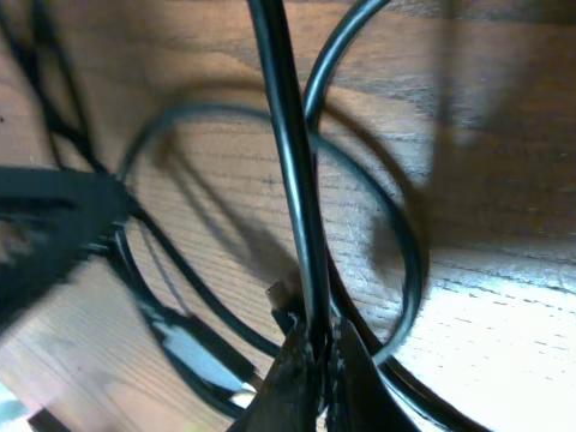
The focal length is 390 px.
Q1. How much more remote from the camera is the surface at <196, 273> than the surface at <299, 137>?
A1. 9.3cm.

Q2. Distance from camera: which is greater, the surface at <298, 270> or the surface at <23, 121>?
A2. The surface at <23, 121>.

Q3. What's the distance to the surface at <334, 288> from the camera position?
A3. 12.1cm.

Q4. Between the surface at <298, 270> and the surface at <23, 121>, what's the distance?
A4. 17.5cm.

